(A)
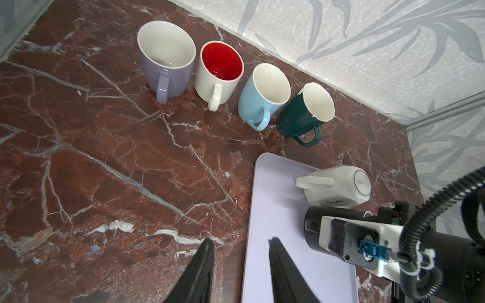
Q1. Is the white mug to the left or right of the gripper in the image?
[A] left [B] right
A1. B

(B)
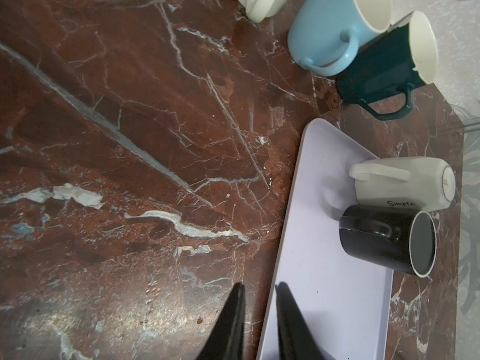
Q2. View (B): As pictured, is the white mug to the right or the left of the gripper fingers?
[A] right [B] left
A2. A

